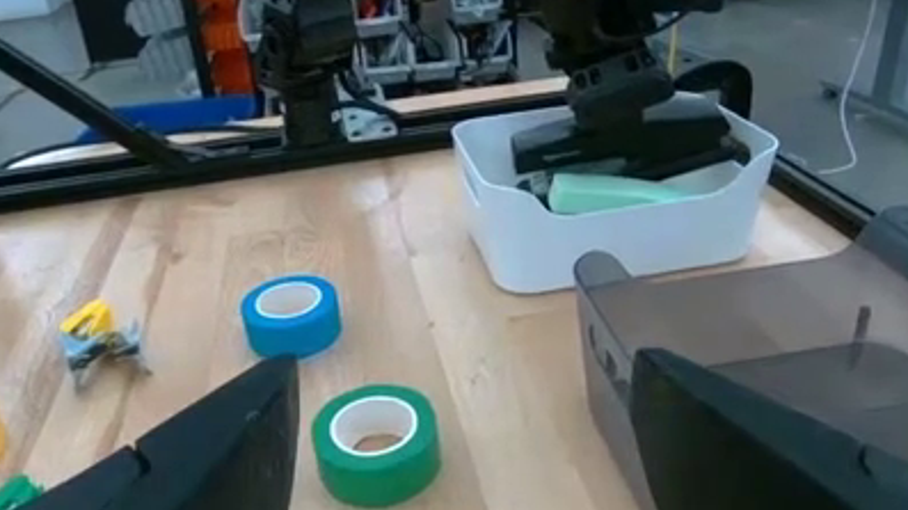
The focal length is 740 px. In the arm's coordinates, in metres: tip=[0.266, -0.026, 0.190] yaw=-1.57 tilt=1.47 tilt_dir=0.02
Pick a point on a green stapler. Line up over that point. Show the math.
Green stapler: pixel (630, 193)
Going straight down, the gripper lands: below the image
Offset right in the image ≈ 0.130 m
Offset up in the image ≈ 0.365 m
Image right, in the arm's axes = (cos(yaw), sin(yaw)) = (cos(-1.57), sin(-1.57)) = (0.001, -1.000)
Image up, in the arm's axes = (-sin(yaw), cos(yaw)) = (1.000, 0.001)
Move = offset right × image right + offset up × image up = 0.130 × (0.001, -1.000) + 0.365 × (1.000, 0.001) = (0.365, -0.130) m
Goal = tip + move = (0.266, -0.026) + (0.365, -0.130) = (0.631, -0.156) m
Length of the move = √(0.365² + (-0.130)²) = 0.387 m
Lined up before the move (within 0.02 m)? 0.387 ≥ 0.02, so no
